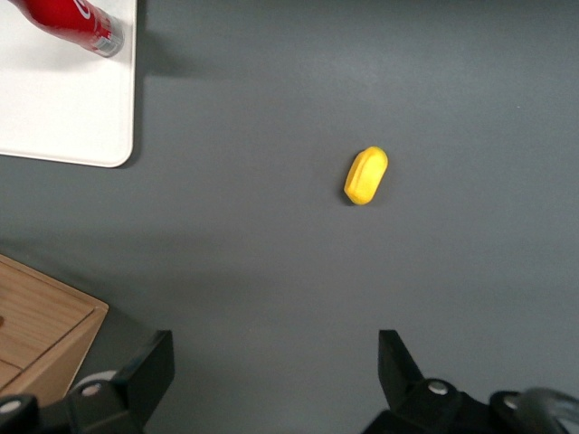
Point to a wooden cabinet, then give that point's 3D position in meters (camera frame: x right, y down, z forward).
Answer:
[41, 330], at (-0.313, 0.140, 0.428)

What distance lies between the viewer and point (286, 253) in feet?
1.750

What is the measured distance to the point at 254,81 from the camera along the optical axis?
47.6 centimetres

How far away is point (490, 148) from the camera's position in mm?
514

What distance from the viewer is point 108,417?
0.261ft

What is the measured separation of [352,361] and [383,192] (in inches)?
11.32

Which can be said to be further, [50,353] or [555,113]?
[555,113]

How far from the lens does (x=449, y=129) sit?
0.504 metres

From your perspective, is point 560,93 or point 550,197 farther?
point 550,197

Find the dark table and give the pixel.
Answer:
[362, 81]

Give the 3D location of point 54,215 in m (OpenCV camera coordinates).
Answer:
(-0.347, -0.003, 0.502)

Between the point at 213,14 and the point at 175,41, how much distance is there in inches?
2.44

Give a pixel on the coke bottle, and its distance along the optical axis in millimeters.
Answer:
(72, 23), 365 millimeters

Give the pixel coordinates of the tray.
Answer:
(62, 117)

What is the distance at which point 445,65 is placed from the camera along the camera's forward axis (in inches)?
19.05

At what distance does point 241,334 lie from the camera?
560 mm

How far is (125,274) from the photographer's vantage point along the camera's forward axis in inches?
20.77

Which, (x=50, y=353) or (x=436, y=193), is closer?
(x=50, y=353)

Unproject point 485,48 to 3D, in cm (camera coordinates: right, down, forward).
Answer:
(26.8, -23.7, 48.2)

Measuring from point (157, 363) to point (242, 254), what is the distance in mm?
406

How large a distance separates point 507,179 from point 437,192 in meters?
0.109
